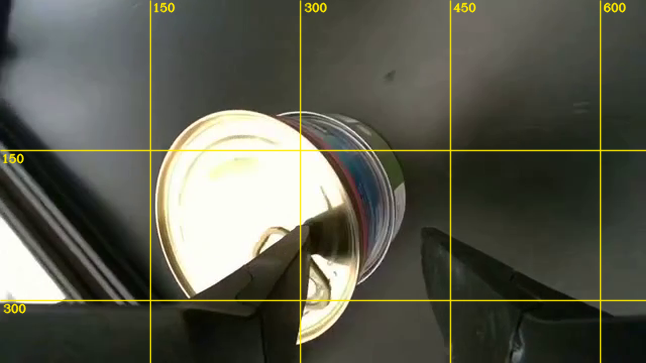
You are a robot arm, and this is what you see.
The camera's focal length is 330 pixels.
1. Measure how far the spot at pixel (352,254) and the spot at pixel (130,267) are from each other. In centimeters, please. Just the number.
23.2
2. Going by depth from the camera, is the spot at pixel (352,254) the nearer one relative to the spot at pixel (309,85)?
Yep
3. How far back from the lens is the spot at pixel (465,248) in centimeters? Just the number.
8.1
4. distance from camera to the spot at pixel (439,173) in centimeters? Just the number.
15.2
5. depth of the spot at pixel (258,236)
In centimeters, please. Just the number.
10.5
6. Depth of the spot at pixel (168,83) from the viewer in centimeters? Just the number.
20.6
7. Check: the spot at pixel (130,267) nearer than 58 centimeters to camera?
Yep
